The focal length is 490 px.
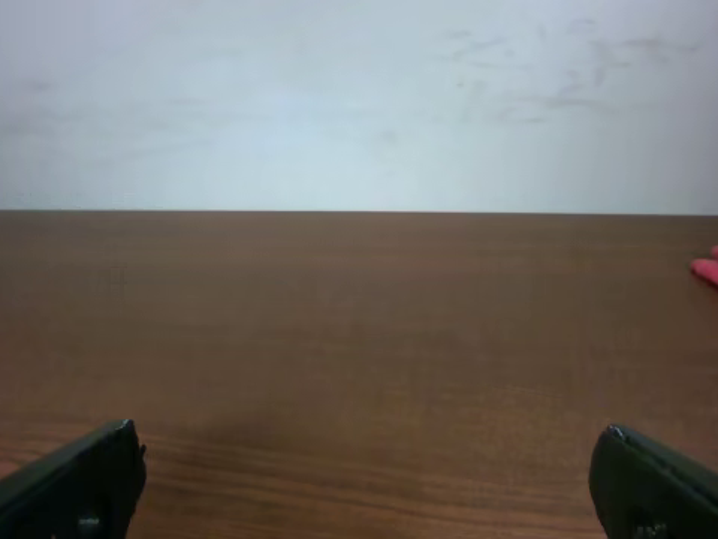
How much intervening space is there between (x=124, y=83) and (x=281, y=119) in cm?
20.4

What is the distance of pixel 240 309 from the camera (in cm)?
45.9

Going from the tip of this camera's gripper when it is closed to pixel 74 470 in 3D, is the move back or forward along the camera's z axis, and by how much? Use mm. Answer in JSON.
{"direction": "back", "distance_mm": 21}

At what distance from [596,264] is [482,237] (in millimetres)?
124

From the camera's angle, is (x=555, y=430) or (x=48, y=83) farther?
(x=48, y=83)

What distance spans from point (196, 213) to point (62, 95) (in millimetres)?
223

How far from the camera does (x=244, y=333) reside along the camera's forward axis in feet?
1.40

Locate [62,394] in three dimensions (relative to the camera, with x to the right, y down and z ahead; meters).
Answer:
(-0.226, 0.095, 0.370)

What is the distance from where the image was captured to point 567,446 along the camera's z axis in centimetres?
29.8

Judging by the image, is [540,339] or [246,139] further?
[246,139]

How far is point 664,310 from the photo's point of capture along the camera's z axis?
41.4cm

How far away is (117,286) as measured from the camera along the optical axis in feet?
1.68

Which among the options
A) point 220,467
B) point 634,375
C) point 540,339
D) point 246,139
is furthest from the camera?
point 246,139

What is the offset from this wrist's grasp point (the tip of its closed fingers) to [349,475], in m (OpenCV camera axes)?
(-0.007, 0.089, 0.197)

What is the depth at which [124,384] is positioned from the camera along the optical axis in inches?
14.81

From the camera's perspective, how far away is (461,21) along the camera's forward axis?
20.39 inches

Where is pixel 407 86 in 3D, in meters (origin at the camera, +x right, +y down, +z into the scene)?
(0.056, -0.211, 0.558)

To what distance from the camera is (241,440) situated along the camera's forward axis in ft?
1.05

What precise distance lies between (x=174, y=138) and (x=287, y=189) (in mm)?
161

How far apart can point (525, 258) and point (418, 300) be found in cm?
13.9

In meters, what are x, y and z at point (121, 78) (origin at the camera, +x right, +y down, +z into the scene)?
(-0.296, -0.238, 0.606)

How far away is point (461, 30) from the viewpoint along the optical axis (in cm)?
52.2

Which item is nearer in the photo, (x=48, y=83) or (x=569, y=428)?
(x=569, y=428)

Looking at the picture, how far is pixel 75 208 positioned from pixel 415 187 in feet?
1.62

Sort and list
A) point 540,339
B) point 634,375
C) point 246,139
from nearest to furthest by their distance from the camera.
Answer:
point 634,375 → point 540,339 → point 246,139

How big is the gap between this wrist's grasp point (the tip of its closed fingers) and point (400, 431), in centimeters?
23.6

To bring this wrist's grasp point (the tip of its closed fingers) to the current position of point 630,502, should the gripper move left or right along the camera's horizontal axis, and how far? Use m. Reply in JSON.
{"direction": "right", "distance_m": 0.045}
